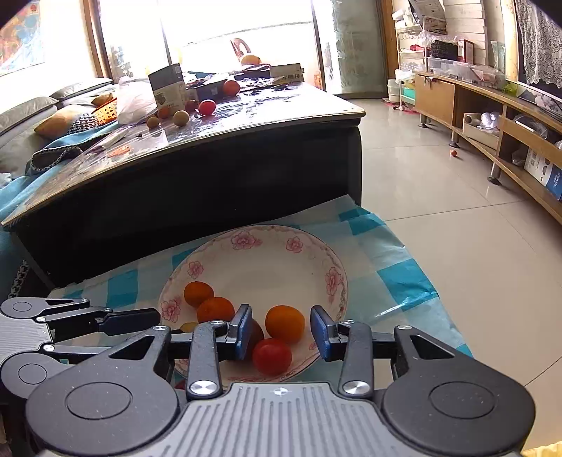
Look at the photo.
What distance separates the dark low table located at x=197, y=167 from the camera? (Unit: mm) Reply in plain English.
Measured from the camera, the dark low table located at x=197, y=167 is 271 millimetres away.
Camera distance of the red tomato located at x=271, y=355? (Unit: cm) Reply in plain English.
The camera is separated from the red tomato located at x=271, y=355 by 16.9 centimetres.
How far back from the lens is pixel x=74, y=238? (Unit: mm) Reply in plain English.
From the lens, pixel x=74, y=238 is about 312 millimetres away.
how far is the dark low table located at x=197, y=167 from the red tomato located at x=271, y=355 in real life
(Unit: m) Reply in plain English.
The vector from the red tomato located at x=271, y=355 to the dark low table located at x=197, y=167 has a length of 0.212 metres.
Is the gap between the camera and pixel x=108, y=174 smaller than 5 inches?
No.
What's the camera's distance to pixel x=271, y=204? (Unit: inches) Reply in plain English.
The depth of pixel x=271, y=204 is 12.5 inches.
